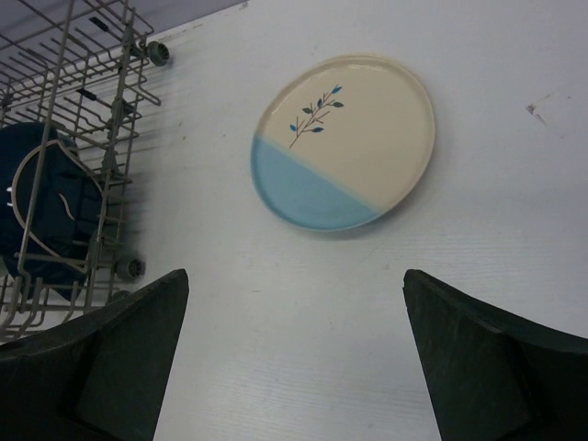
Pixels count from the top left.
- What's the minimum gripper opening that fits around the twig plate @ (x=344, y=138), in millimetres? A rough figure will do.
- Best guess: 209 mm.
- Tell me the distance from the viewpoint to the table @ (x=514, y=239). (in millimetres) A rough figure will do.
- The camera is 322 mm from the table @ (x=514, y=239).
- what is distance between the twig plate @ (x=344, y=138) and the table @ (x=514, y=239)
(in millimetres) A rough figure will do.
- ~198 mm
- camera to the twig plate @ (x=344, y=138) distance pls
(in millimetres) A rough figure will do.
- Somewhere near 405 mm.
